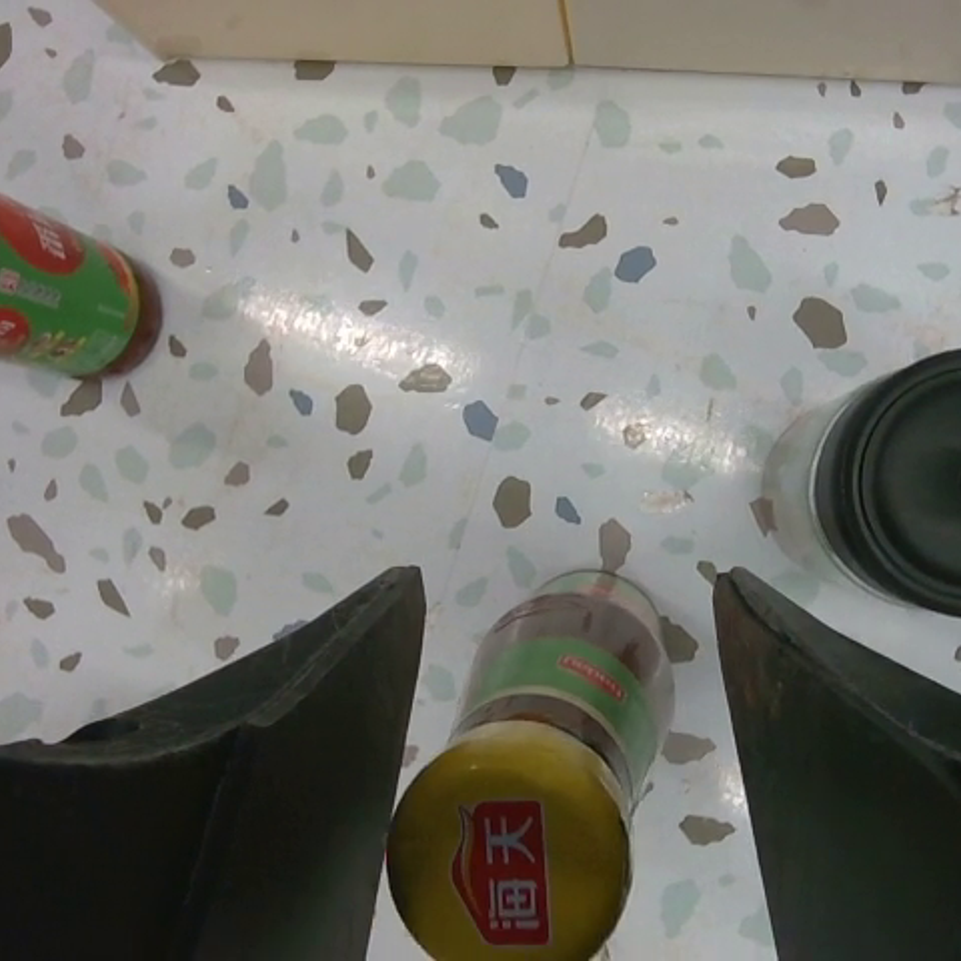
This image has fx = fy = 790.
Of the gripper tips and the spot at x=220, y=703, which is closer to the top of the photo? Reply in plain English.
The gripper tips are nearer the top of the photo than the spot at x=220, y=703.
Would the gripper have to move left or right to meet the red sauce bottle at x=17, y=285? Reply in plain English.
In this image, the red sauce bottle at x=17, y=285 sits on the gripper's left.
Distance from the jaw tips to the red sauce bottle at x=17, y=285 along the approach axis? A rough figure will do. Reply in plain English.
The forward distance from the fingertips along the approach axis to the red sauce bottle at x=17, y=285 is 5 in.
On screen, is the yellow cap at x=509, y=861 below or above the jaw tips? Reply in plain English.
The yellow cap at x=509, y=861 appears below the jaw tips in the photo.
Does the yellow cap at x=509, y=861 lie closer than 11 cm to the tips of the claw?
Yes.
